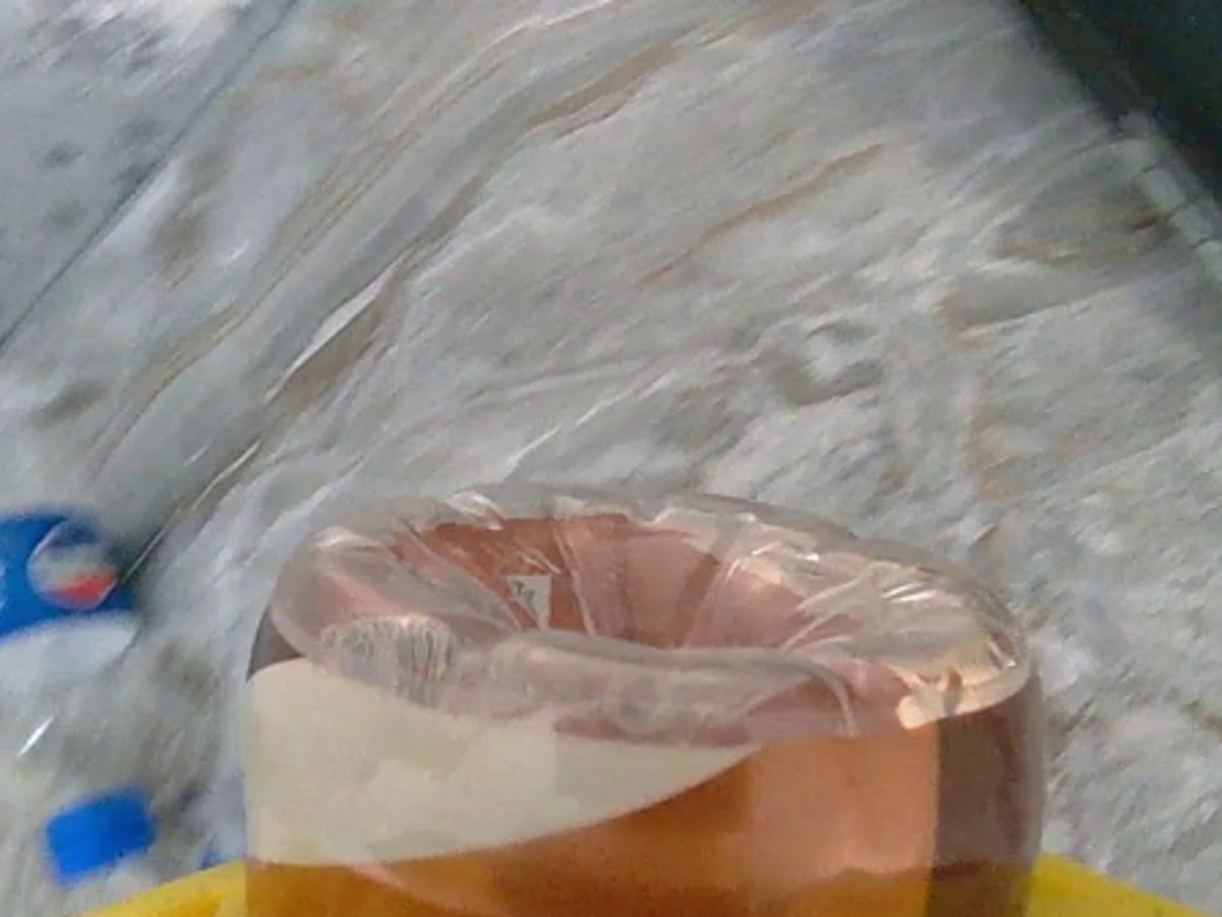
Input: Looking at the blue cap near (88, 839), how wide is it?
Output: 2.2 cm
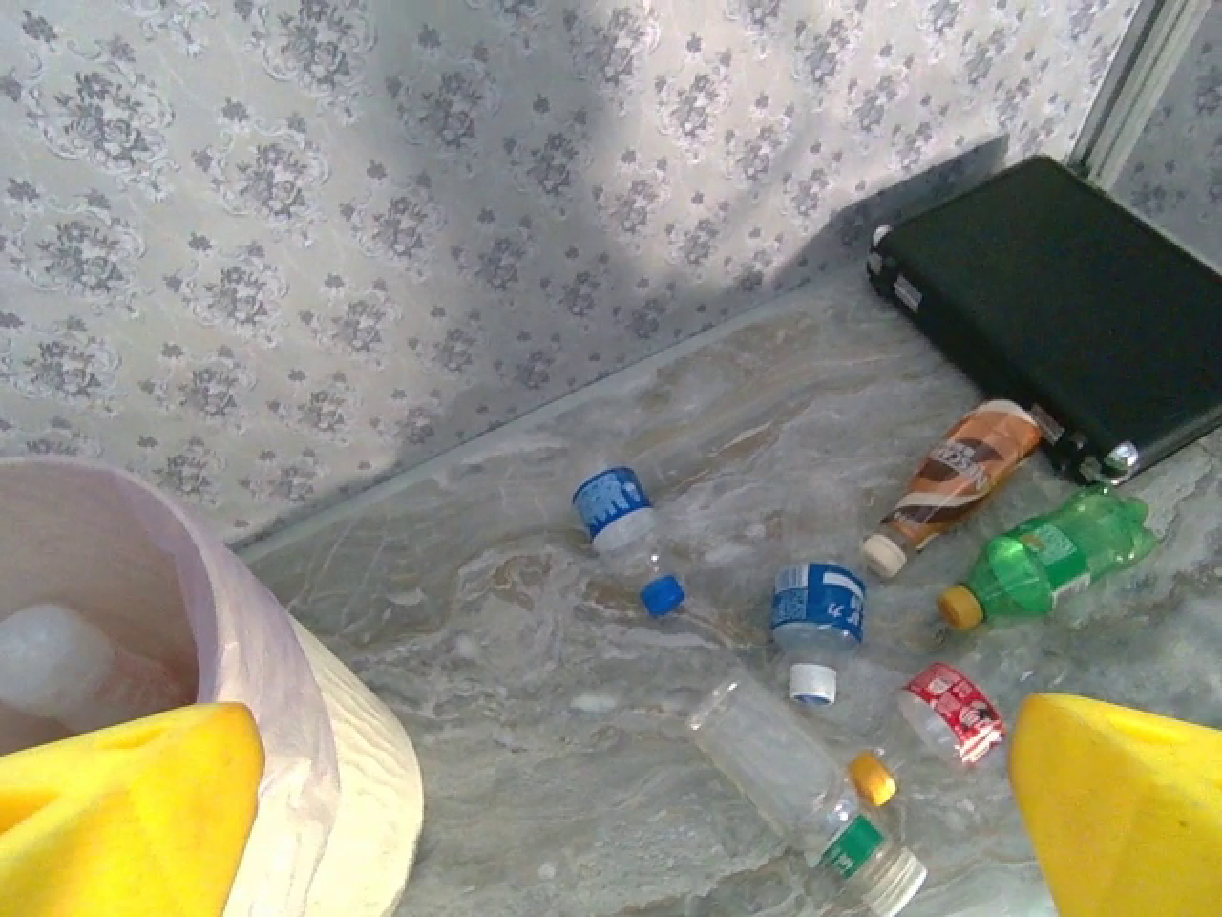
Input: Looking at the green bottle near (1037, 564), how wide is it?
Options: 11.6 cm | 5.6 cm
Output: 5.6 cm
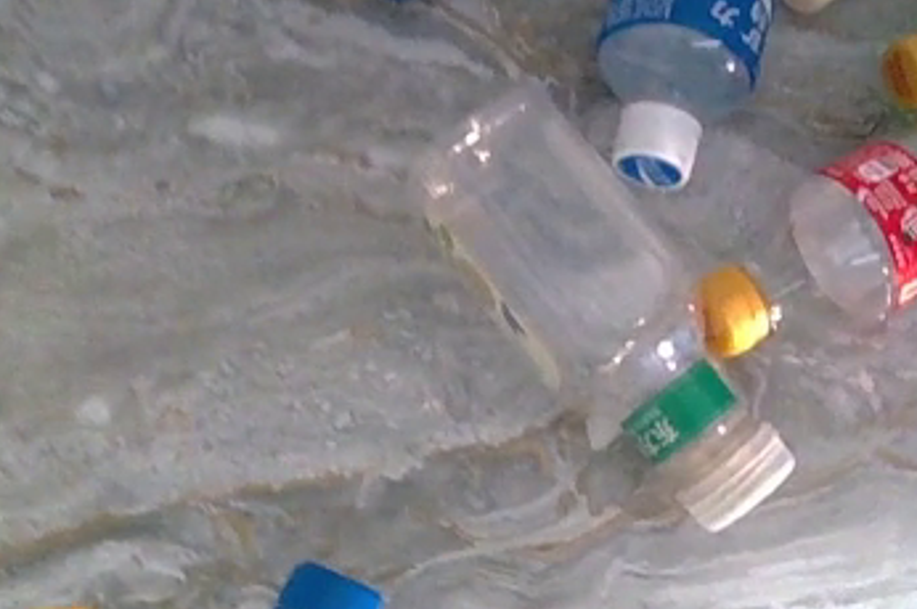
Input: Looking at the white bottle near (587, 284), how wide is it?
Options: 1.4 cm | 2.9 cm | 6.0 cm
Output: 6.0 cm
